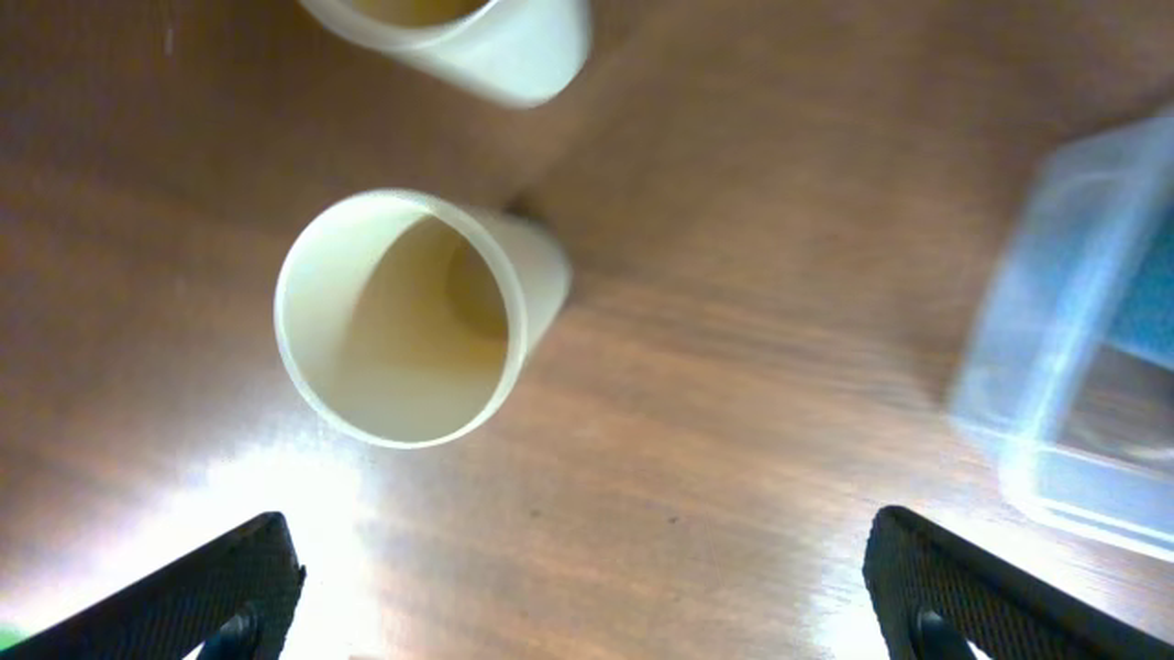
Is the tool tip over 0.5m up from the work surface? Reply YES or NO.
NO

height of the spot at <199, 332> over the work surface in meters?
0.000m

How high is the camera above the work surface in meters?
0.364m

